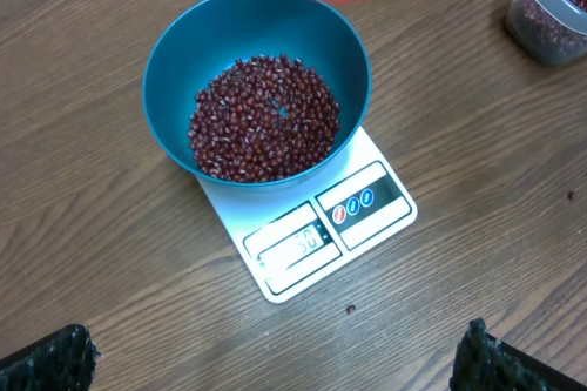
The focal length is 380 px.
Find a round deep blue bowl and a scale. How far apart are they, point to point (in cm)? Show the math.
Round deep blue bowl: pixel (224, 31), depth ≈ 32.2 cm
Scale: pixel (303, 228), depth ≈ 32.7 cm
Difference across the image ≈ 18.0 cm
Depth difference = 32.7 − 32.2 = 0.5 cm
Total distance = √(difference across the image² + depth difference²) = √(18.0² + 0.5²) = 18.0 cm
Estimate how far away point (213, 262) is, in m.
0.342
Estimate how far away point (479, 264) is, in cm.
32.9
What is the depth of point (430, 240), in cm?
33.7
